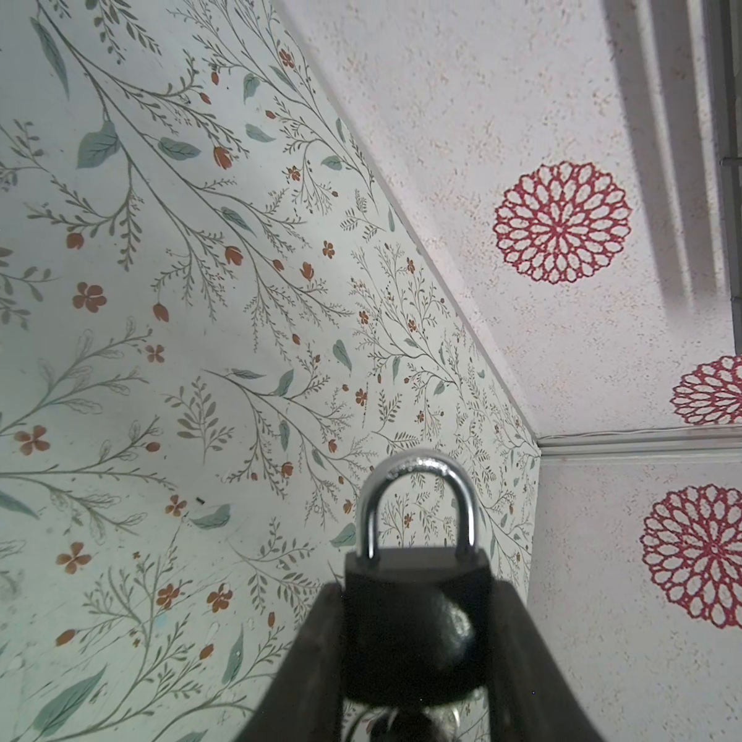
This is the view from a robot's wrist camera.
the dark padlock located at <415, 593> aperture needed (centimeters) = 3
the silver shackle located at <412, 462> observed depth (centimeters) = 9
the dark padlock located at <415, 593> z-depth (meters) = 0.09
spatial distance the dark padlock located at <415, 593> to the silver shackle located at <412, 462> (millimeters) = 25
